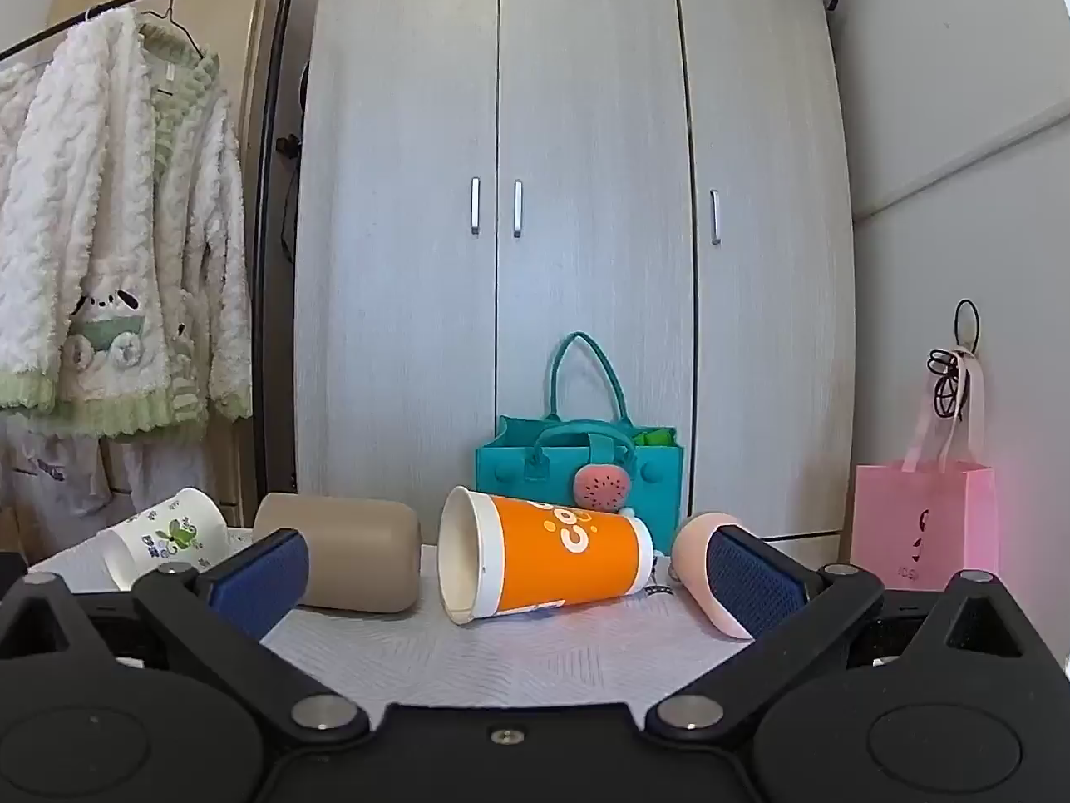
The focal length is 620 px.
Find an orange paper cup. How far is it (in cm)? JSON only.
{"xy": [504, 554], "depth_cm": 35.9}
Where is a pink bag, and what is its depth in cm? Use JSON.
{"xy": [924, 520], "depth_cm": 72.9}
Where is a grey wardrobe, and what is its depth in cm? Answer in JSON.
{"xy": [549, 137], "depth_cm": 100.8}
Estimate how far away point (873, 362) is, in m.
1.03
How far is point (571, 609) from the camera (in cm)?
40.4
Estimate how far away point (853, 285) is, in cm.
105.2
